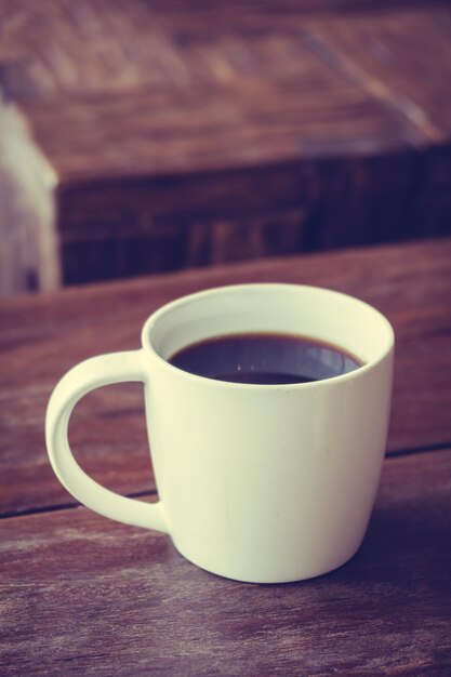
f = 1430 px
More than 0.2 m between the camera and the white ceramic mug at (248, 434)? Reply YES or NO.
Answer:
YES
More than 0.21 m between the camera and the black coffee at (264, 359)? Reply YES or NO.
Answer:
YES
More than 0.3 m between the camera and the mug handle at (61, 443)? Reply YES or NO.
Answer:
YES
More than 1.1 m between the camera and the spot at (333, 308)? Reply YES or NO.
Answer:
NO
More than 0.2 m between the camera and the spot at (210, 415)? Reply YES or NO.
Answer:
YES
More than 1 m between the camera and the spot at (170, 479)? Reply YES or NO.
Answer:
NO
